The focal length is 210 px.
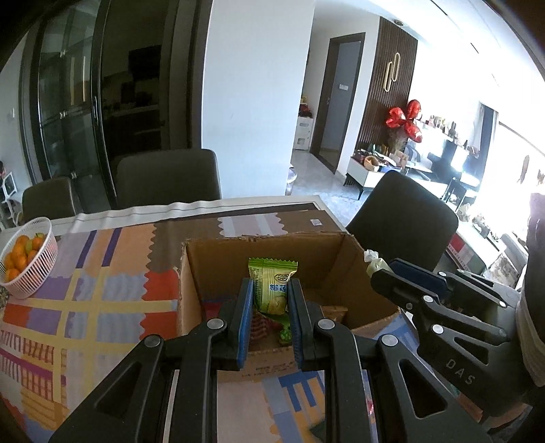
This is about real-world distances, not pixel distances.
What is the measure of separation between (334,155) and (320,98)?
1.00 m

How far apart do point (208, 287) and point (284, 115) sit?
3.913ft

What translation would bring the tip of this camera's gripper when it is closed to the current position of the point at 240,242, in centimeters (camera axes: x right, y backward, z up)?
(-3.6, -12.7, 2.2)

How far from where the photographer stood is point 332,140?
3108 mm

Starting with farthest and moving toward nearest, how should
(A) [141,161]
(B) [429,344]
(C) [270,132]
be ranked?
(C) [270,132] > (A) [141,161] > (B) [429,344]

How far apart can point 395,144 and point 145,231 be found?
2730 mm

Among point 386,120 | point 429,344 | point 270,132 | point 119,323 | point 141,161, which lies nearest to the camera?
point 429,344

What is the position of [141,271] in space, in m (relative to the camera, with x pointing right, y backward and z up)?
(-0.263, -0.365, -0.081)

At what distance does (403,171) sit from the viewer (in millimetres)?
2199

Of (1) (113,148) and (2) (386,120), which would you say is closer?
(2) (386,120)

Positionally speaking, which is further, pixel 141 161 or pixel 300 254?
pixel 141 161

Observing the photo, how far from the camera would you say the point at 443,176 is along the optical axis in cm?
251.4

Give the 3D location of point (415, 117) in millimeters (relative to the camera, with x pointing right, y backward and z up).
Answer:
(1842, -1875, 1447)

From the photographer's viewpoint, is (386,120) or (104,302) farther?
(386,120)

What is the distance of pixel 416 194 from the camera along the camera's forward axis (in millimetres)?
613

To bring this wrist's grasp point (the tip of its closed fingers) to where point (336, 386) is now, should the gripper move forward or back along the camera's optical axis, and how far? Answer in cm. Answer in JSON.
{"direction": "back", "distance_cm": 8.3}

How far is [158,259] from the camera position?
394 millimetres

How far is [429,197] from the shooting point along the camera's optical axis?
0.57 meters

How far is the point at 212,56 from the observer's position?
80.6 cm

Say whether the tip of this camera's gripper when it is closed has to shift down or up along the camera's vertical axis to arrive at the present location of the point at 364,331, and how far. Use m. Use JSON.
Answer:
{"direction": "down", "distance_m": 0.065}

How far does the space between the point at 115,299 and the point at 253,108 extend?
1174 mm

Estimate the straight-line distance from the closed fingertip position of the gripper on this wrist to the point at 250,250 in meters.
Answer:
0.14

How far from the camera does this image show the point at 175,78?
0.96 meters

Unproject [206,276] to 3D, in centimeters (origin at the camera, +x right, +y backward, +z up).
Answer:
(-9.0, -28.5, -6.3)

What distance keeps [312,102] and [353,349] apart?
3766mm

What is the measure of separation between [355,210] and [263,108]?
146.7 centimetres

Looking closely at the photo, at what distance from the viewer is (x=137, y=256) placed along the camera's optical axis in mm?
391
